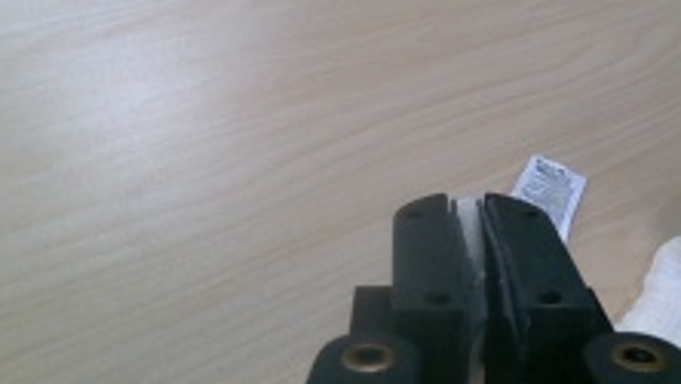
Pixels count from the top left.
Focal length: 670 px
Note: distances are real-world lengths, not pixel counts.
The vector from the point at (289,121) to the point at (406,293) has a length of 24 cm.
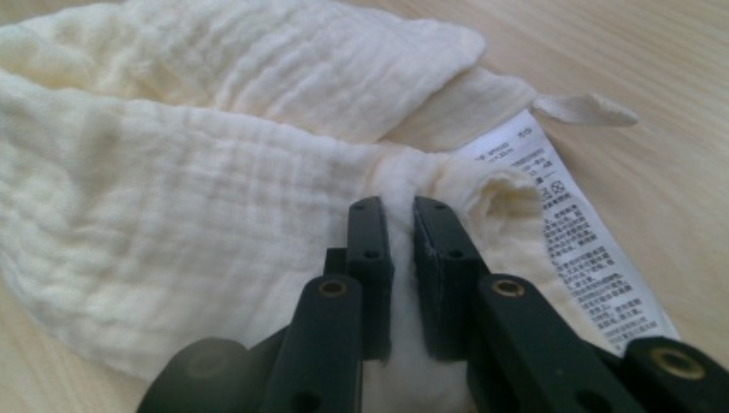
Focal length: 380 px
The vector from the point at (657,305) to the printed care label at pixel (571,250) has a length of 3 cm.
